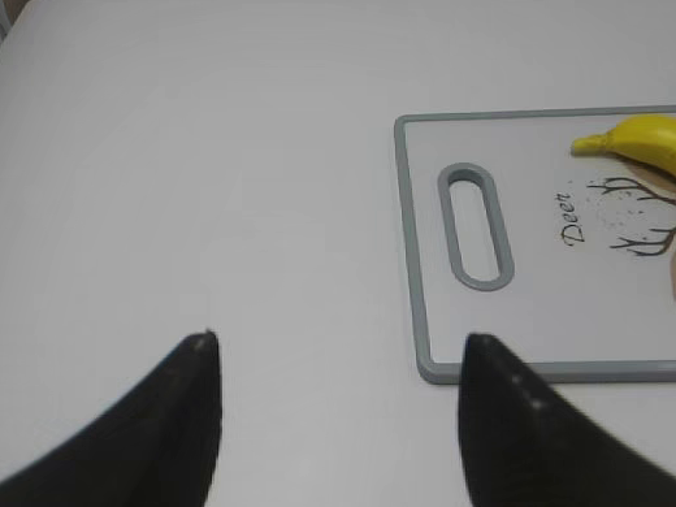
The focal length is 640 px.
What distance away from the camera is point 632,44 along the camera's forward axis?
56.4cm

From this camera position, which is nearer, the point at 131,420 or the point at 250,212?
the point at 131,420

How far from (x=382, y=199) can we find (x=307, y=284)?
0.298 ft

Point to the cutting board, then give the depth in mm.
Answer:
[419, 258], 432 mm

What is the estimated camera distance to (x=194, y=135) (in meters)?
0.53

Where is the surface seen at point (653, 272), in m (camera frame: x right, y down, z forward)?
(0.200, 0.011, 0.412)

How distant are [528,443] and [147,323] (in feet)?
1.18

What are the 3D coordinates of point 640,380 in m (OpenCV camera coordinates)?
(0.173, 0.072, 0.377)

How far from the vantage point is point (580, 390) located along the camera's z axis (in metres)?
0.38

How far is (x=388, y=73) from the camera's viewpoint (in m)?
0.56

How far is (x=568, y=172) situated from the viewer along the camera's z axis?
470mm

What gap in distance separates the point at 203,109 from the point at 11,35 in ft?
0.83

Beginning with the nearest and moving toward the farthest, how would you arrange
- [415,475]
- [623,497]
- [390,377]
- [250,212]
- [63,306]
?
[623,497], [415,475], [390,377], [63,306], [250,212]

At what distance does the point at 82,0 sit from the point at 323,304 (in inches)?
18.75

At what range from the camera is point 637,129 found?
45.8 cm

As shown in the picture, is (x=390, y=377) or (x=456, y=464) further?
(x=390, y=377)

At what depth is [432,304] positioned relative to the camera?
408 millimetres

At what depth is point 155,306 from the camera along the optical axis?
42.3 centimetres
